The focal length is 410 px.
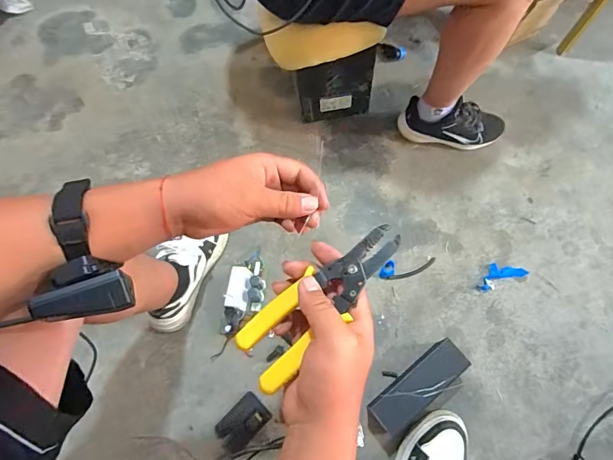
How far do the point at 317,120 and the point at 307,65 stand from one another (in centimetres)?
21.9

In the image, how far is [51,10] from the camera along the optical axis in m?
1.269

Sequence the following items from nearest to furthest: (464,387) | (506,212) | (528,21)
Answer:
(464,387)
(506,212)
(528,21)

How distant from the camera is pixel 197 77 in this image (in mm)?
1140

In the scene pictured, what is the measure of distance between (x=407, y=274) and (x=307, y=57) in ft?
1.695

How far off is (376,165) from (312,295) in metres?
0.750

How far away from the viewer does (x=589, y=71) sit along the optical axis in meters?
1.084

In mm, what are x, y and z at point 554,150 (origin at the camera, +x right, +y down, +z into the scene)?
(638, -204, 1003)

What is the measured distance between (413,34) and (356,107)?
330mm

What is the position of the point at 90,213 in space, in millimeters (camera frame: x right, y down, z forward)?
(-177, -14, 350)

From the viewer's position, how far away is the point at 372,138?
1046 mm

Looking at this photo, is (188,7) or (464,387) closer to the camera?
(464,387)

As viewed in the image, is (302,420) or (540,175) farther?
(540,175)

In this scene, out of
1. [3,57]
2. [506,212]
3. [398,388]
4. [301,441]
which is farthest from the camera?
[3,57]

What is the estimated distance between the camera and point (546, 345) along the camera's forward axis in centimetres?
84.0

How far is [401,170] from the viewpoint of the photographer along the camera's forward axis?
1.013 m

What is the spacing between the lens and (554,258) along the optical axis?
904 millimetres

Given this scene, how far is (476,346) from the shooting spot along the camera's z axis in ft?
2.771

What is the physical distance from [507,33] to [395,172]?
39.5 cm

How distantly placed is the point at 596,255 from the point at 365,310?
2.743ft

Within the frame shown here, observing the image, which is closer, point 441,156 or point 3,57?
point 441,156

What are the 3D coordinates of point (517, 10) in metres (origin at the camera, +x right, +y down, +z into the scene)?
(0.359, -0.373, 0.666)

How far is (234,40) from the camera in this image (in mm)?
1174
